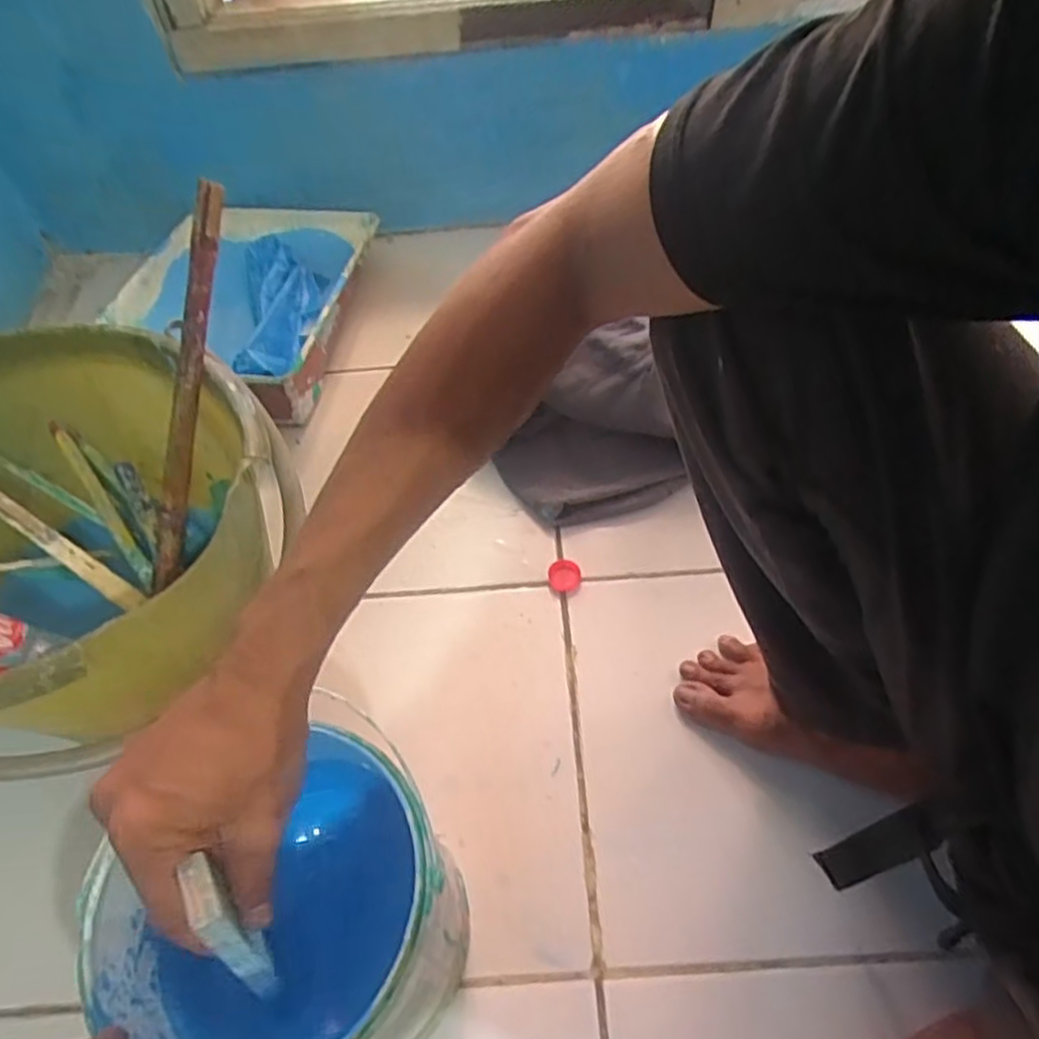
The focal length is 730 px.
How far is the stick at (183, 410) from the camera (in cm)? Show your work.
Edge pixels: (212, 181), (165, 587)
Actual size ~ 29.4 cm
Size in the image = sqrt((212 - 165)**2 + (587 - 181)**2) = 409 px
Distance = focal length * actual size / size in the image = 730 * 29.4 / 409 = 52.5 cm
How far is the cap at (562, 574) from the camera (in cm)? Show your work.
Edge pixels: (564, 558), (564, 594)
Actual size ~ 3.4 cm
Size in the image = 594 - 558 = 36 px
Distance = focal length * actual size / size in the image = 730 * 3.4 / 36 = 68.9 cm
